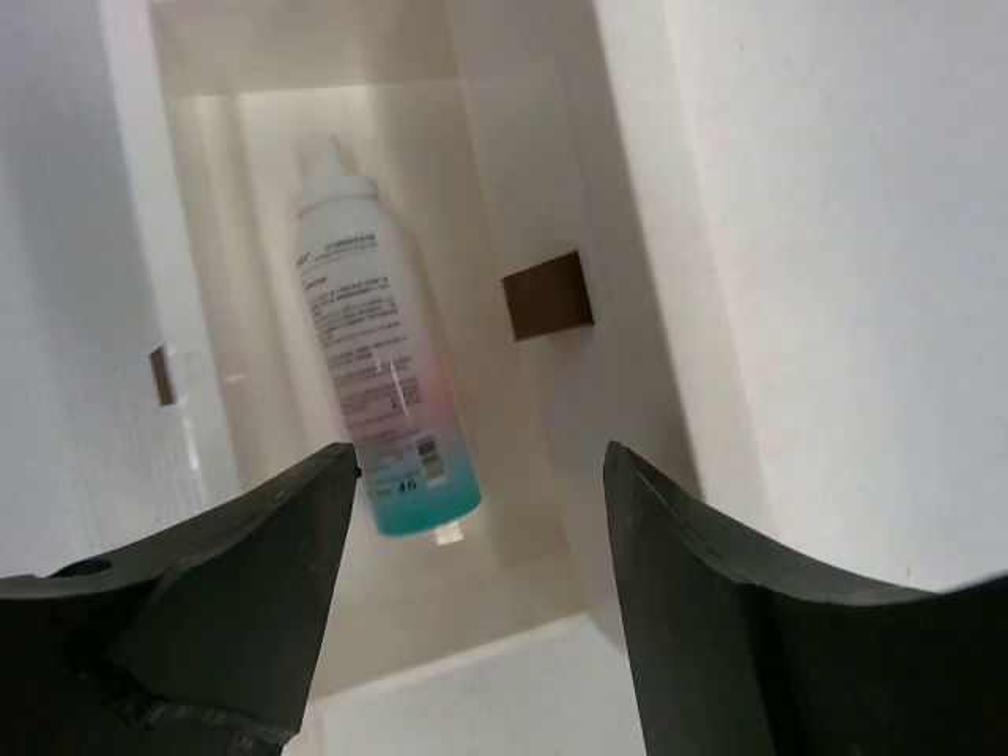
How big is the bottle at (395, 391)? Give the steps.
Real span ~ 18.3 cm
Edge pixels: (314, 135), (440, 529)
Span in pixels = sqrt((440 - 314)**2 + (529 - 135)**2) = 414 px
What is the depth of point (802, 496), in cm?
15.3
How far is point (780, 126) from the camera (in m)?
0.154
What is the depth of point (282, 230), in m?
0.275
